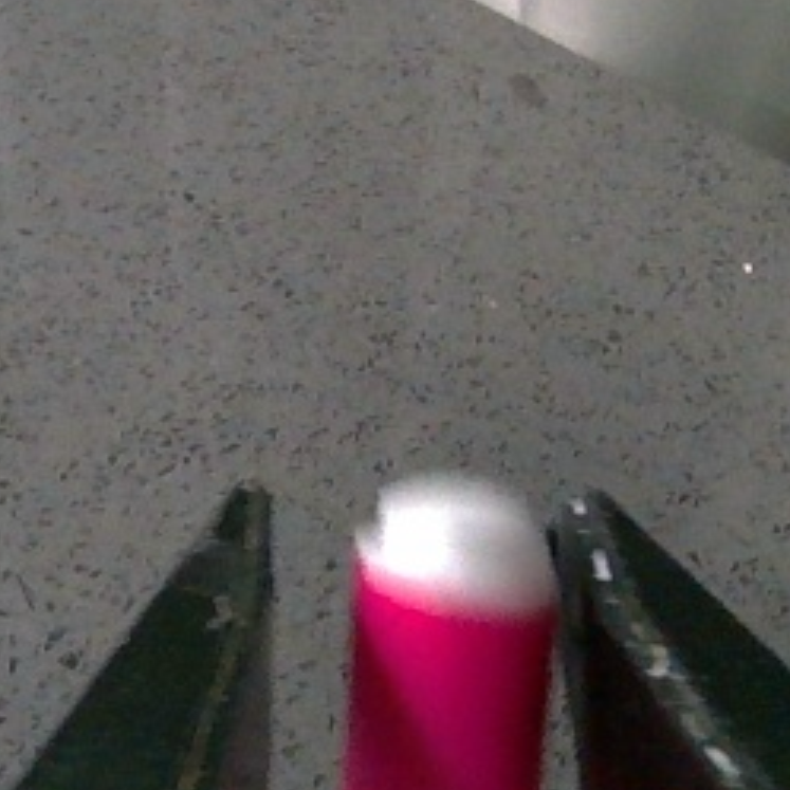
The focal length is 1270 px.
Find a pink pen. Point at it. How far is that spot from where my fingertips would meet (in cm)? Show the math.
Where the fingertips would meet: pixel (386, 527), depth ≈ 10.0 cm
Pink pen: pixel (452, 664), depth ≈ 8.5 cm
Ahead = object depth - fingertip depth = 8.5 - 10.0 = -1.5 cm
Right of the fingertips ≈ 0.3 cm
Down from the fingertips ≈ 0.6 cm
Total distance = √(ahead² + right² + down²) = √((-1.5)² + 0.3² + 0.6²) = 1.6 cm
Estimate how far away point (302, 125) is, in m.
0.336
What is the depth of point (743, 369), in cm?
28.2
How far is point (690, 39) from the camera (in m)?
0.368
